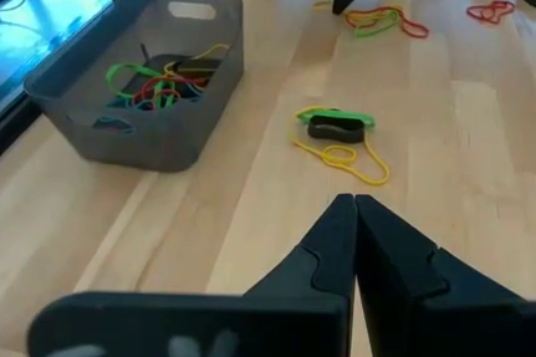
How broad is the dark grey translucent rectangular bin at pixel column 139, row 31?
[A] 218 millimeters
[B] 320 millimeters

A

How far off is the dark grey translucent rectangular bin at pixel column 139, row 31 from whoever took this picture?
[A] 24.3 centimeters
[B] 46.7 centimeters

B

